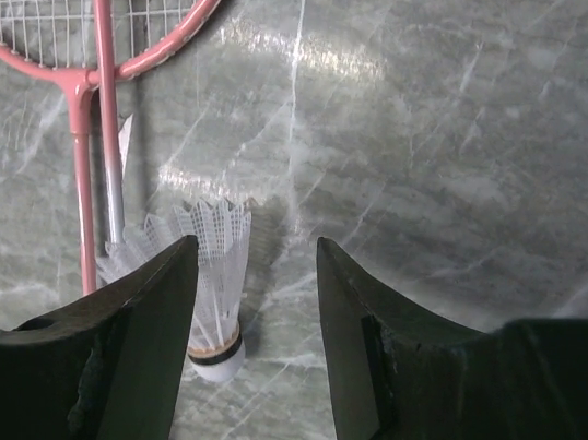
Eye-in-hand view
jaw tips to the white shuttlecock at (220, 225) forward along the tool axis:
3 cm
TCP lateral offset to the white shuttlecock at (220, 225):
left 2 cm
